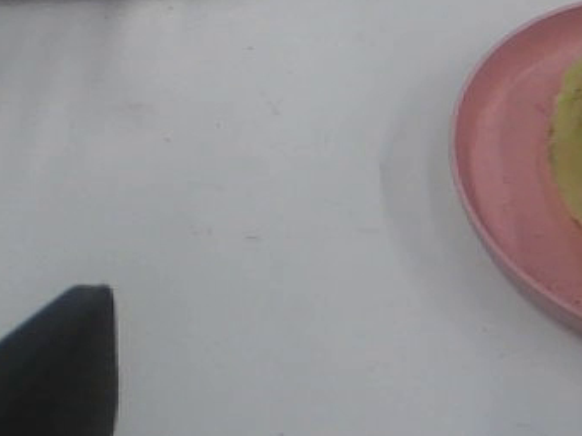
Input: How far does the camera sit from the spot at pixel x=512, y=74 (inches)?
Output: 17.5 inches
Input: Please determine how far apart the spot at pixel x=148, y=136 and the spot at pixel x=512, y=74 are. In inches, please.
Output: 7.8 inches
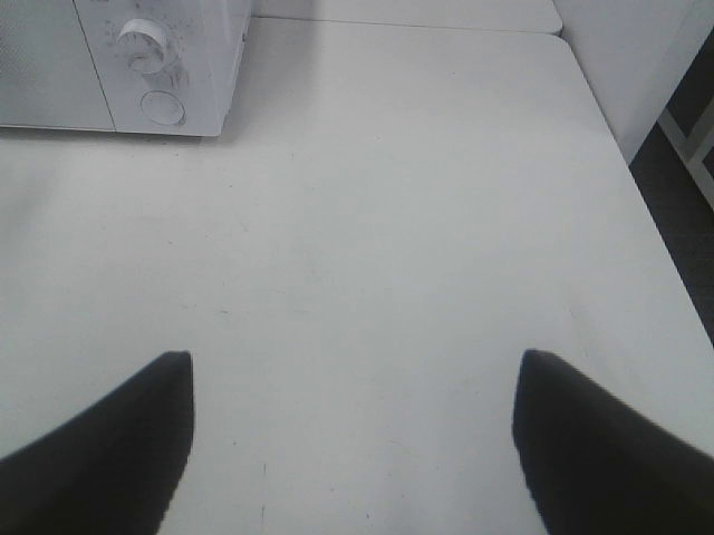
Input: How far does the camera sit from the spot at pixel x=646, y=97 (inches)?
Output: 21.2 inches
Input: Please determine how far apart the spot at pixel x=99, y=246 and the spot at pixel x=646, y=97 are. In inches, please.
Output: 20.0 inches
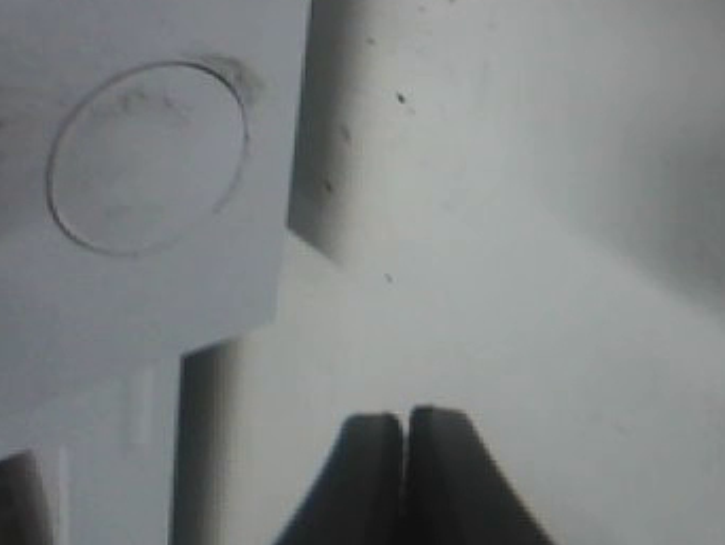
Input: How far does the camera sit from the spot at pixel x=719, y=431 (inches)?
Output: 6.0 inches
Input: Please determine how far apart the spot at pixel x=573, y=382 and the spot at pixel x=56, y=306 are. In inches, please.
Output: 3.4 inches
